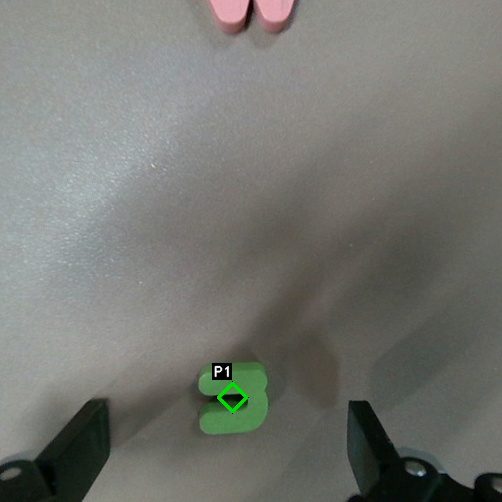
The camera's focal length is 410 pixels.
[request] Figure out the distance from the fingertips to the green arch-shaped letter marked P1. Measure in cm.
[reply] 2 centimeters.
